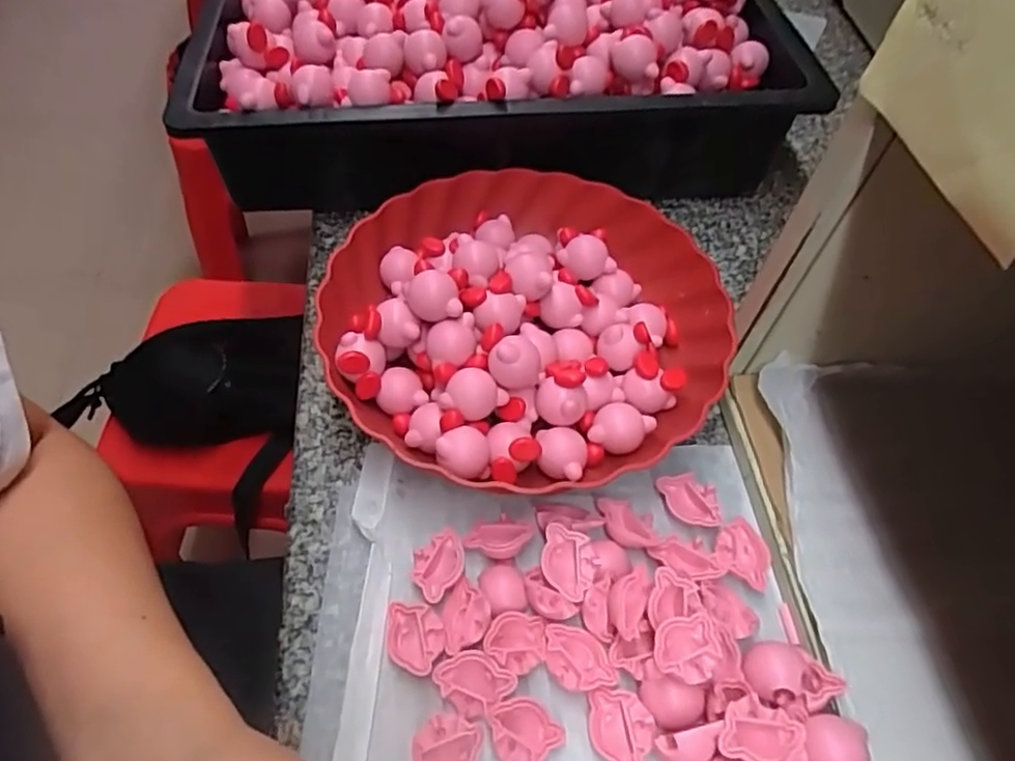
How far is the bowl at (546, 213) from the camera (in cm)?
39.6
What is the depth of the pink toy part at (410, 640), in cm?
31.7
